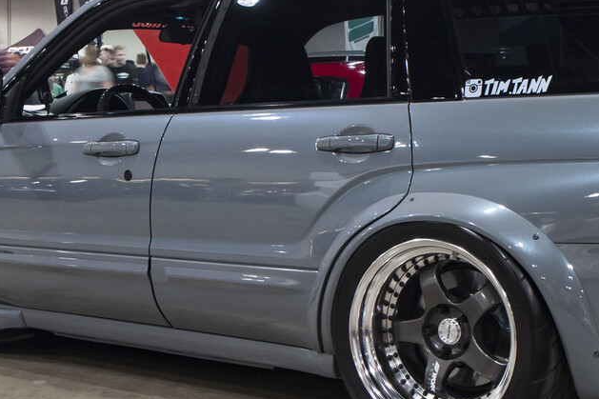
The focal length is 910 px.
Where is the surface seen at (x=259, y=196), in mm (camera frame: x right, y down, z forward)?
(-122, -11, 2846)

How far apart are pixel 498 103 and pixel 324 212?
62 centimetres

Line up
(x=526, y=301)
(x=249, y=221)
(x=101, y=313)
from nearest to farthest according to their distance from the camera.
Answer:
(x=526, y=301), (x=249, y=221), (x=101, y=313)

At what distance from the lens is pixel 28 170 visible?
345cm

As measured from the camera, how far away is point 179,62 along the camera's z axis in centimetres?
328

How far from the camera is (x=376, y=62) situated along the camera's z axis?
2.73 metres

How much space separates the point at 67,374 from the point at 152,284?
0.72 m

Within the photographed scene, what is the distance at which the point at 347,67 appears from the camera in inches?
113

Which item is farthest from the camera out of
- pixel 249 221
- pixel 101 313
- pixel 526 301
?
pixel 101 313

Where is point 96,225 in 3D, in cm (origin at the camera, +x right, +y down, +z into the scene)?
(-71, 9, 326)

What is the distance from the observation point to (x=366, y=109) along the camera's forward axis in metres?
2.70

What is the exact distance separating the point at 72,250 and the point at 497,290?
5.20 feet

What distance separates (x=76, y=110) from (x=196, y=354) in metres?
1.03

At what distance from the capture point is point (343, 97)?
2.80m

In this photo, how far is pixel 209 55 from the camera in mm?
3096

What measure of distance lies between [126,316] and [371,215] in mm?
1135

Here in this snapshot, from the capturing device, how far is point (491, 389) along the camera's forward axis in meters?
2.64

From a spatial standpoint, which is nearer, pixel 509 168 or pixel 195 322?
pixel 509 168

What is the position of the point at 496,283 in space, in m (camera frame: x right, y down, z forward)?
(0.53, 0.23, 2.46)

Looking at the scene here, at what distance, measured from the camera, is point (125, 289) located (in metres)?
3.23

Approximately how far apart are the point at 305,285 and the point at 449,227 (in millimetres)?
525

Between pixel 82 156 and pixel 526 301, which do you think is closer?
pixel 526 301
